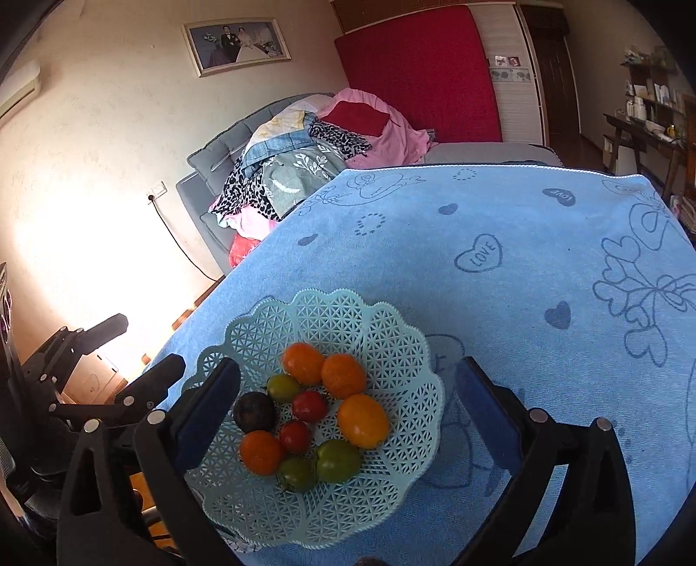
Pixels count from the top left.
Measured point to point, the dark purple fruit at (255, 412) and the blue towel at (522, 283) are 29 cm apart.
Of the blue towel at (522, 283) and the dark purple fruit at (255, 412), the one with the larger depth is the blue towel.
As the crow flies, pixel (154, 155) to the pale green lattice basket at (392, 348) is 196 cm.
The pale green lattice basket at (392, 348) lies at roughly 21 cm from the camera.
Of pixel (288, 294) and pixel (410, 69), the shallower in depth is pixel (288, 294).
